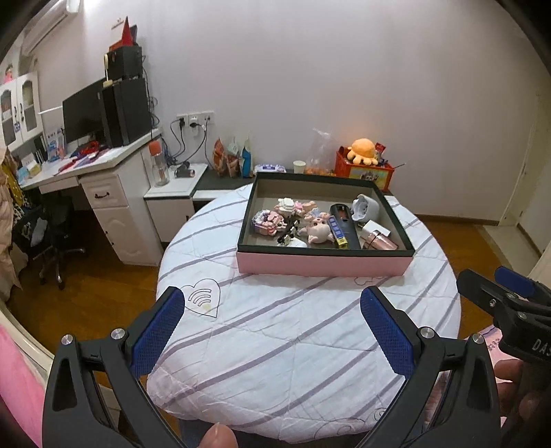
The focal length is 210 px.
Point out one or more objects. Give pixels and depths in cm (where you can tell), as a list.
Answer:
- chair (55, 237)
- copper cylinder (380, 241): 31.7 cm
- round table (293, 344): 23.3 cm
- orange plush (364, 159): 108.1 cm
- cup (298, 167): 121.9 cm
- pig figurine (318, 232): 34.9 cm

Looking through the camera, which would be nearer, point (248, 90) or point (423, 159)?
point (248, 90)

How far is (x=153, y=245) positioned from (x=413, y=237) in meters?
1.299

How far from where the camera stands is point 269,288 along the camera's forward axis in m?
0.301

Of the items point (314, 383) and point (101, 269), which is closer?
point (314, 383)

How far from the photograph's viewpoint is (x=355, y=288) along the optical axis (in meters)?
0.299

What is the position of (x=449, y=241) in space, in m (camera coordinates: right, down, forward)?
(1.602, 0.135, 1.400)

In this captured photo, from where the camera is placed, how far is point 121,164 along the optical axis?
819 mm

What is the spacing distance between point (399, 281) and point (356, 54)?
4.123 ft

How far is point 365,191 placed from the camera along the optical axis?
470 millimetres

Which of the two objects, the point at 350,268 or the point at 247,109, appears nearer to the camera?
the point at 350,268

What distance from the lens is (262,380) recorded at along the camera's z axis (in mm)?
196

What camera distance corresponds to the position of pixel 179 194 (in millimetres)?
1041

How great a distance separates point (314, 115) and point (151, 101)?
1048 millimetres

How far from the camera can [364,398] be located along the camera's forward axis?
0.549ft

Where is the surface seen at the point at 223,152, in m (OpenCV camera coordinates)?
(-0.283, -0.447, 1.206)

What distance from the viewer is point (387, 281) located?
0.303 m

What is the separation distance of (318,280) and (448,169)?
70.78 inches
